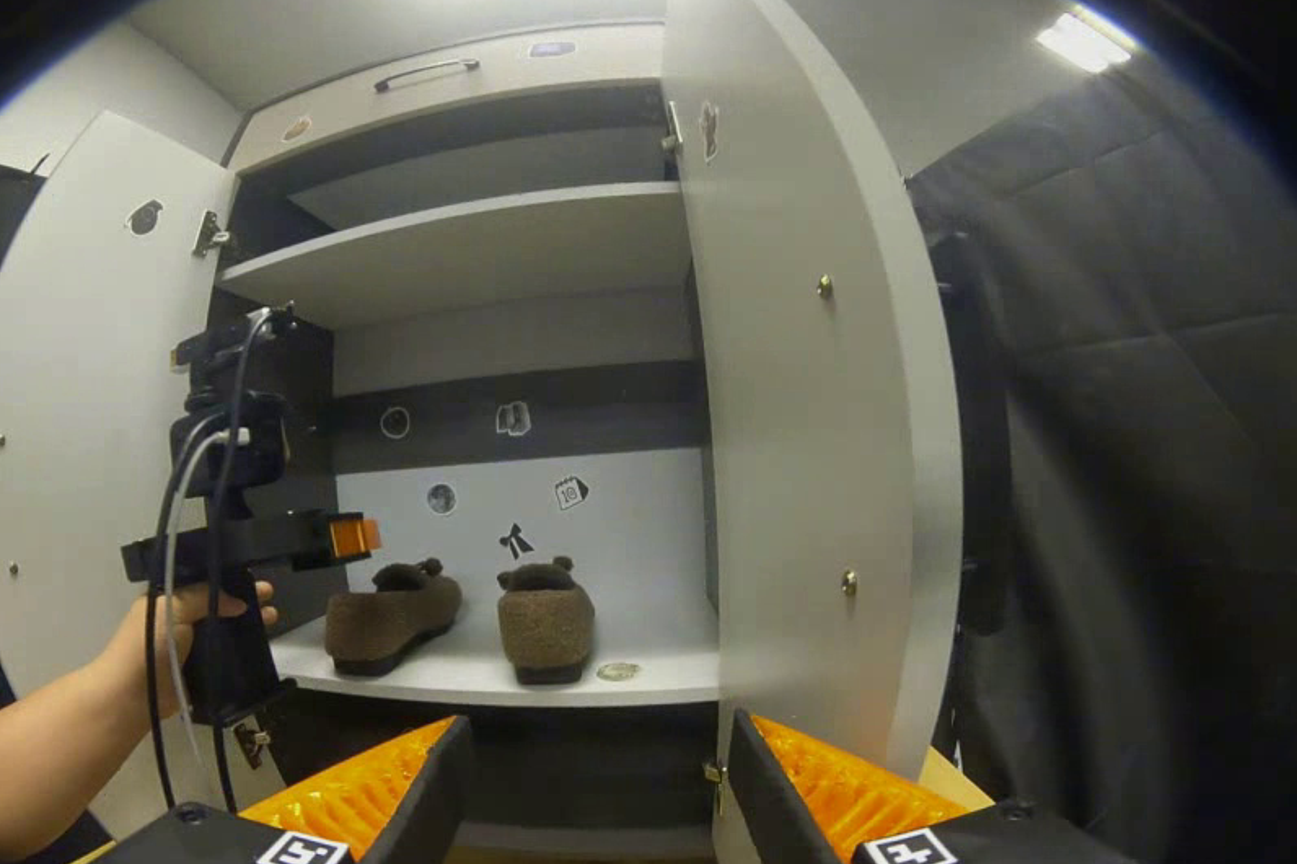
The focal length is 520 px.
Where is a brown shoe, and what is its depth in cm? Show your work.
Position in the image: (545, 605)
Endpoints: (500, 629), (594, 616)
Size in pixels = √((594 − 500)² + (629 − 616)²) = 95 px
Physical size ≈ 8.0 cm
Depth = focal length × physical size / size in pixels = 520 × 8.0 / 95 = 43.8 cm
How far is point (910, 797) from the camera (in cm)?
8.2
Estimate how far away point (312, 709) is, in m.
0.492
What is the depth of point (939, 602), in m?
0.109
